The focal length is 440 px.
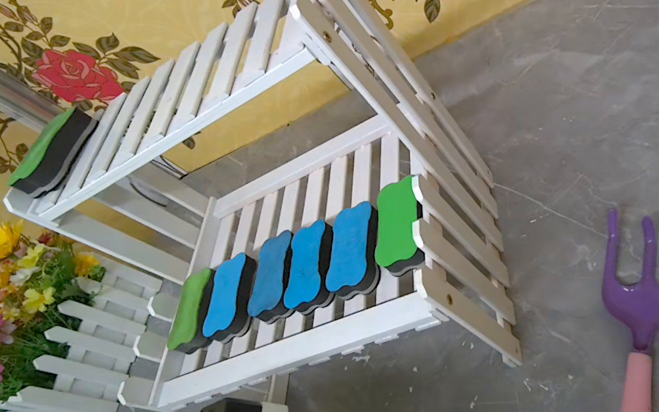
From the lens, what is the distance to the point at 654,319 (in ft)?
0.971

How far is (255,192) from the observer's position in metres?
0.511

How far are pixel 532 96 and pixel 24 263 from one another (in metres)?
0.681

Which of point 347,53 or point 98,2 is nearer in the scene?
point 347,53

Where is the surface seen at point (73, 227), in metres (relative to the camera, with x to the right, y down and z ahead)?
(-0.200, 0.015, 0.442)

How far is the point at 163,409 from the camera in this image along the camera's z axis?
0.433 meters

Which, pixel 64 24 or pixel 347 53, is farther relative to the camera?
pixel 64 24

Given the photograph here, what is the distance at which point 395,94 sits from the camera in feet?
1.130

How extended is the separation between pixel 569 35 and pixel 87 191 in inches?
20.66

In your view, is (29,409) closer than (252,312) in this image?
No

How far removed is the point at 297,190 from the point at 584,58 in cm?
36.5

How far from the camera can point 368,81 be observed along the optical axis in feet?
0.975

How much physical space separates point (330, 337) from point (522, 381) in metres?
0.171

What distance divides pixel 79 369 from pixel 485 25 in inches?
28.99

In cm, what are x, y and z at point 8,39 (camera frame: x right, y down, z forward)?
(-47.4, -24.5, 85.3)

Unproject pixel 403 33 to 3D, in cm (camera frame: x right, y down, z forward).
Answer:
(12.5, -26.4, 71.2)

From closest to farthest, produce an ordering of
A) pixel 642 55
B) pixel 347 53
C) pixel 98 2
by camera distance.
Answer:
pixel 347 53 → pixel 642 55 → pixel 98 2

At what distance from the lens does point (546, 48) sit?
520 millimetres

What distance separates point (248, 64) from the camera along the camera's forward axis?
1.005ft

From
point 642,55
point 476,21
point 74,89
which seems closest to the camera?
point 642,55

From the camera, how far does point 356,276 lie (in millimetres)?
335

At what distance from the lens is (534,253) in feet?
1.319

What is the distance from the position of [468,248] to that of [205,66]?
0.237 metres
